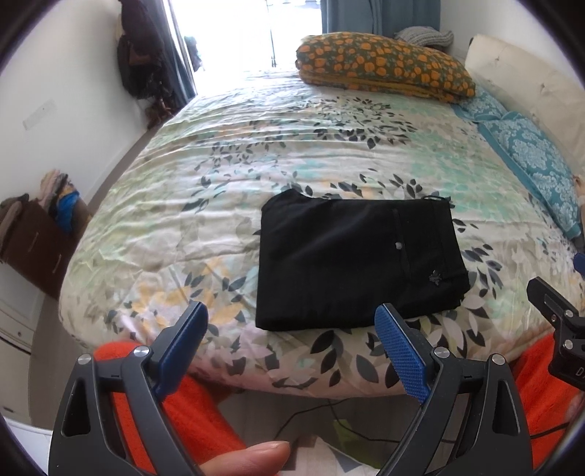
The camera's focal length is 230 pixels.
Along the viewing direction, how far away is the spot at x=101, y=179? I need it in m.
1.559 m.
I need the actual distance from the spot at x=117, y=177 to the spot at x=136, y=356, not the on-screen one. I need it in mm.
2267 mm.
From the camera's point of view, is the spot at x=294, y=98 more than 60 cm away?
Yep.
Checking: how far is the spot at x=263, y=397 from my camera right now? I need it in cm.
61.9 cm.
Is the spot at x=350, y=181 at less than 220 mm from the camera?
Nope.
